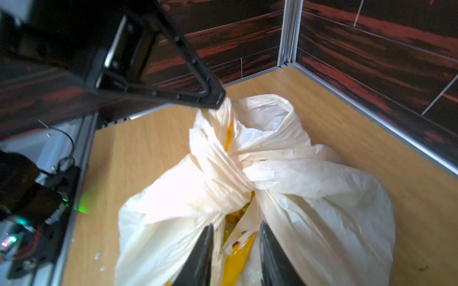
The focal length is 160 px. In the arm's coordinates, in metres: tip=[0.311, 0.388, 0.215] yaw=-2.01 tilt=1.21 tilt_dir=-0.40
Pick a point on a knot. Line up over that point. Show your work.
Knot: pixel (233, 170)
Where the gripper would land: (243, 274)
Offset right in the image: about 0.001 m
Offset up in the image: about 0.039 m
Image right, in the arm's axes = (cos(yaw), sin(yaw)) = (cos(-2.01), sin(-2.01)) = (-0.425, -0.905)
Image up, in the arm's axes = (-sin(yaw), cos(yaw)) = (0.905, -0.425)
Move = offset right * image right + offset up * image up = 0.001 * (-0.425, -0.905) + 0.039 * (0.905, -0.425) = (0.035, -0.017) m
Goal = tip + move = (0.311, 0.388) + (0.035, -0.017) = (0.346, 0.371) m
Distance to move = sqrt(0.035^2 + (-0.017)^2) = 0.039 m
Lined up already (within 0.02 m)? 0.039 >= 0.02, so no
